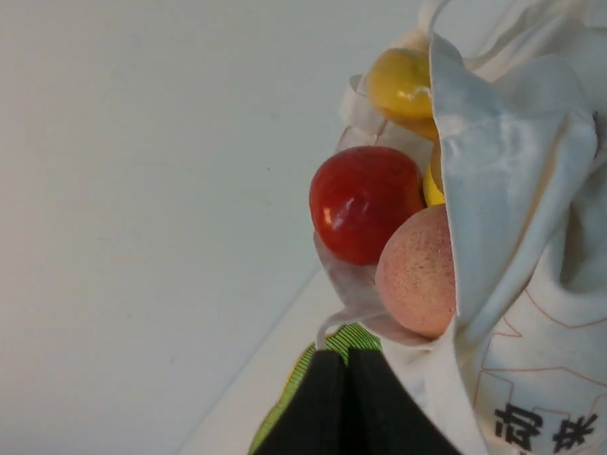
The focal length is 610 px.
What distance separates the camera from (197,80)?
0.497 m

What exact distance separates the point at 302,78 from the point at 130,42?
138mm

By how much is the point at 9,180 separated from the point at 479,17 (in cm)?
41.8

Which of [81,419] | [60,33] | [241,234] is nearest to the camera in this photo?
[60,33]

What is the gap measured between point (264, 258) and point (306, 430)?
21.07 inches

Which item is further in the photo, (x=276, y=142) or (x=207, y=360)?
(x=207, y=360)

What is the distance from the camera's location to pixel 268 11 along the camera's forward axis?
0.468 m

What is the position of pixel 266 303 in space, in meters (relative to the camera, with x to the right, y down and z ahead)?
(-0.041, 0.083, 0.659)

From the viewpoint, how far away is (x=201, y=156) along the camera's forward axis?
540mm

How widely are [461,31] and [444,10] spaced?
0.071 ft

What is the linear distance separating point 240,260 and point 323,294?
9.4 cm

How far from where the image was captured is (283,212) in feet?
1.923

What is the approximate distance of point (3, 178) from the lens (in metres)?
0.538

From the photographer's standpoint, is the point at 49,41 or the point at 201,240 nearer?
the point at 49,41

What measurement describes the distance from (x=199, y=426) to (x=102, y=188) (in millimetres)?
357

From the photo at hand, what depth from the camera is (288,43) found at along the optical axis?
0.484 meters

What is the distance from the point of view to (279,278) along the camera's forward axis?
0.638 meters

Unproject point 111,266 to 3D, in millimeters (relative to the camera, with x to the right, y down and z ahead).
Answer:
(-191, 39, 609)

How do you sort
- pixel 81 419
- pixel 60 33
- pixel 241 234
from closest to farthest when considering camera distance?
pixel 60 33 → pixel 241 234 → pixel 81 419

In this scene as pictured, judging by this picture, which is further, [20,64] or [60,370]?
[60,370]

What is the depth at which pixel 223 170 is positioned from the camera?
55.0 cm

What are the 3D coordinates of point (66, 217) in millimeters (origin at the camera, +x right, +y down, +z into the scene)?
(-220, -10, 568)

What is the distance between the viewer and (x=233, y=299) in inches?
25.59
